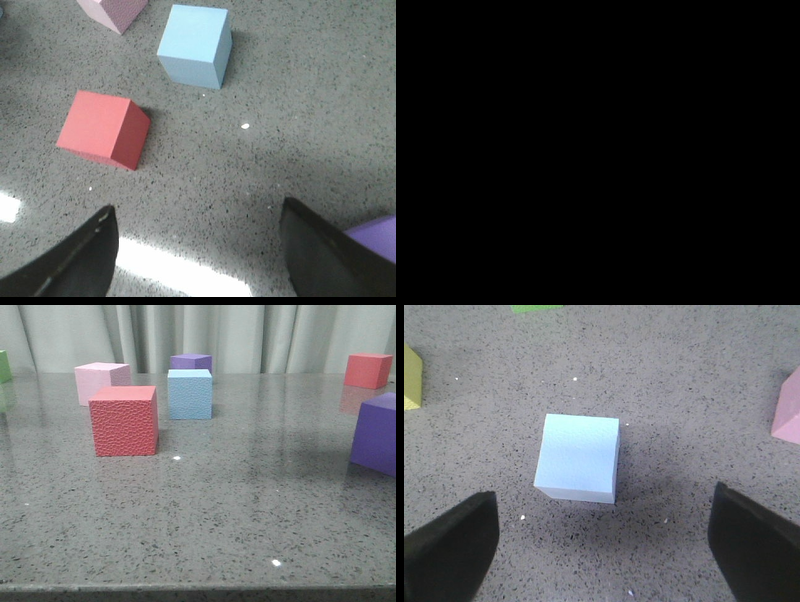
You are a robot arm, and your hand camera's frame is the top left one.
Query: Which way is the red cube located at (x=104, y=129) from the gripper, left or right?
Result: Left
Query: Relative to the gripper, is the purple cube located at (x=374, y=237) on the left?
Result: Nope
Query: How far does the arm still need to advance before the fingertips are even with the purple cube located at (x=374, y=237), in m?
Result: 0.086 m
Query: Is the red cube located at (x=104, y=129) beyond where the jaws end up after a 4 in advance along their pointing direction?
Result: Yep
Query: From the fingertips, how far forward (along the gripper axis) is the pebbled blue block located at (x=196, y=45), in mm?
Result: 213 mm
